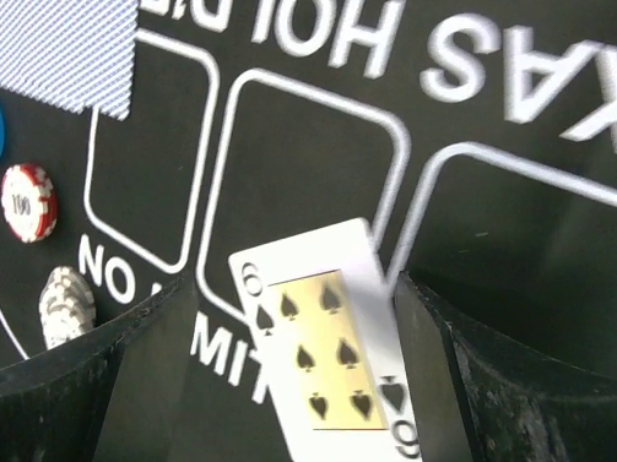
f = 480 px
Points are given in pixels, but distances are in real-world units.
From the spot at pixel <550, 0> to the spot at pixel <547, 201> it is 5 cm.
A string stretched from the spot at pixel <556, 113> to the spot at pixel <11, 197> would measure 26 cm.
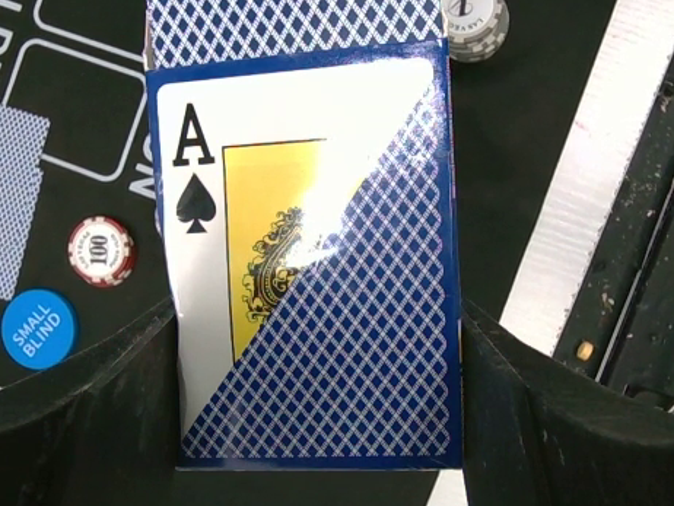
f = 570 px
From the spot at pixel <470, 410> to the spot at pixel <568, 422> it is 5 cm.
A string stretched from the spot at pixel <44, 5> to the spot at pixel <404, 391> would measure 37 cm.
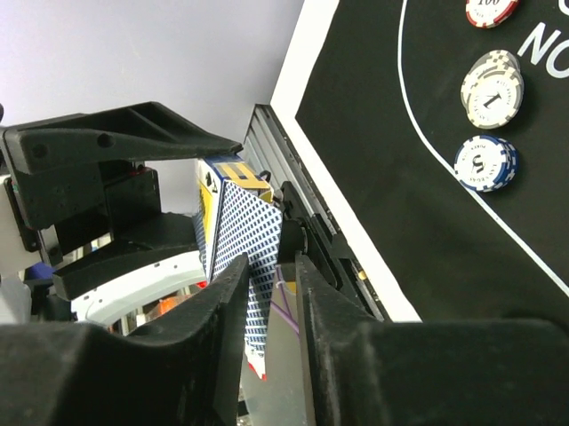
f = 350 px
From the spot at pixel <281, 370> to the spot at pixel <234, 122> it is 47 cm.
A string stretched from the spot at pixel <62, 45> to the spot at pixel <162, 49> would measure 13 cm.
